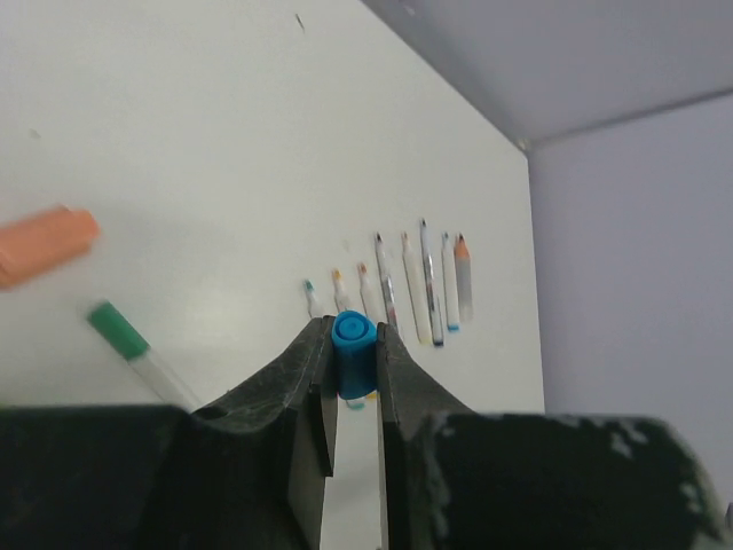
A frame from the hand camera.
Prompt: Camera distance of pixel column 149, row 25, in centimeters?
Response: approximately 25.1 centimeters

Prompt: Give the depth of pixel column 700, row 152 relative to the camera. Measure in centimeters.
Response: approximately 68.8 centimeters

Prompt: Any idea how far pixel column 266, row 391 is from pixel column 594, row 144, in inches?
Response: approximately 33.9 inches

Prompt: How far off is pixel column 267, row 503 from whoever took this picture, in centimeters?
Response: approximately 6.1 centimeters

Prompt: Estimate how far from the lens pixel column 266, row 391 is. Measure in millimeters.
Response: approximately 86 millimeters

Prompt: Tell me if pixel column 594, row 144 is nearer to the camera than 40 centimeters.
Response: no

